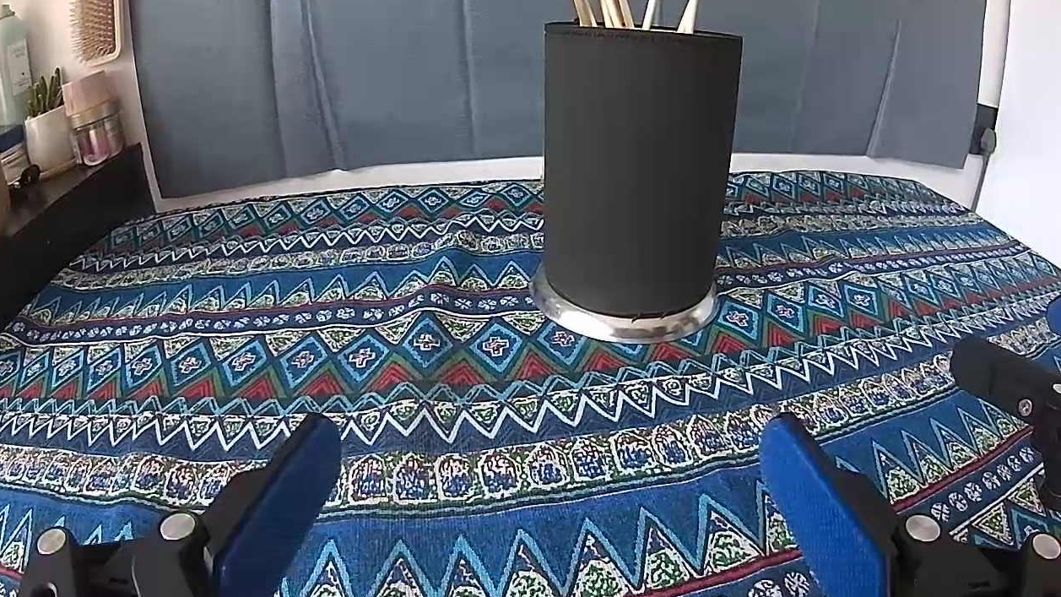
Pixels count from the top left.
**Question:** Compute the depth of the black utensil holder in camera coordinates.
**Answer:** Approx. 244 millimeters.

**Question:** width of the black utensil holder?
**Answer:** Approx. 97 millimeters.

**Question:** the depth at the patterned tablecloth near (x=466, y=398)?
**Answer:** Approx. 241 millimeters.

